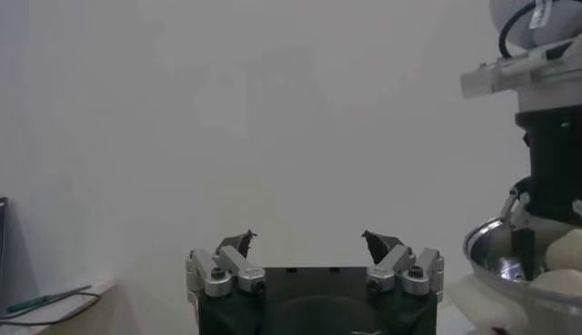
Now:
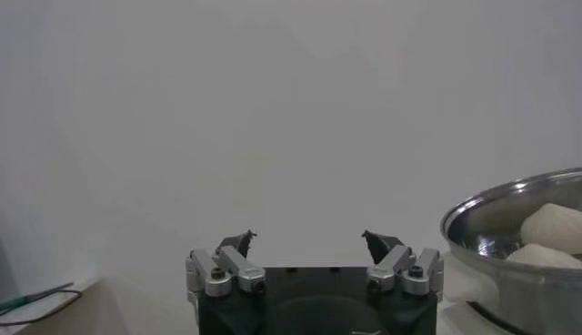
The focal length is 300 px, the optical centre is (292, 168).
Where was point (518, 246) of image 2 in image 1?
[543, 270]
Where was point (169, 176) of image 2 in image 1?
[189, 184]
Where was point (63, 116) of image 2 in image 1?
[90, 122]
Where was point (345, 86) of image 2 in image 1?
[366, 101]
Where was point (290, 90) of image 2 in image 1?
[311, 104]
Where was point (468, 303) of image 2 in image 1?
[494, 329]
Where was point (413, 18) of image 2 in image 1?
[436, 37]
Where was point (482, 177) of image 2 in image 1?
[502, 196]
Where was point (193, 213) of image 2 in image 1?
[210, 221]
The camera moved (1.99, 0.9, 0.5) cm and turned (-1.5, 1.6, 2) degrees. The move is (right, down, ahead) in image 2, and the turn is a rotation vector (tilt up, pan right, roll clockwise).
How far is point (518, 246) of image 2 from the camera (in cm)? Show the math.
Same point in image 1: (543, 270)
Lens distortion: small
Without the rotation = (543, 270) rotated by (1.5, -1.6, -2) degrees = (530, 251)
Shift in x = 530 - 518 = 12 px
Pixels from centre = 530 - 292 = 238 px
Depth = (focal length * move right - pixels from centre * move ahead) / shift = (300 * 1.99 - 238 * 0.5) / 12 = (597 - 119) / 12 = 478 / 12 = 39.8 cm
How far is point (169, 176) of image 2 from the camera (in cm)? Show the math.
Same point in image 1: (189, 184)
Lens distortion: small
Without the rotation = (189, 184) rotated by (1.5, -1.6, -2) degrees = (180, 180)
Shift in x = 180 - 169 = 11 px
Pixels from centre = 180 - 292 = -112 px
Depth = (focal length * move right - pixels from centre * move ahead) / shift = (300 * 1.99 - (-112) * 0.5) / 11 = (597 - (-56)) / 11 = 653 / 11 = 59.4 cm
